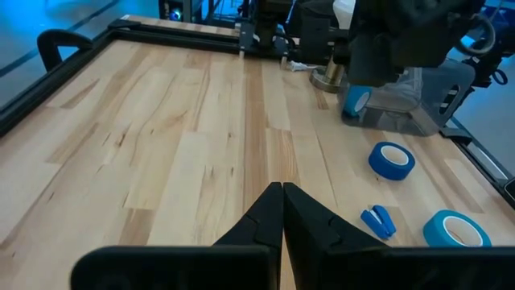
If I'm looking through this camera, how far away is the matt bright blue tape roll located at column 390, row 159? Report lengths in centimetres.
38.5
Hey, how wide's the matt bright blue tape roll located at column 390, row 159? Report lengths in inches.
2.3
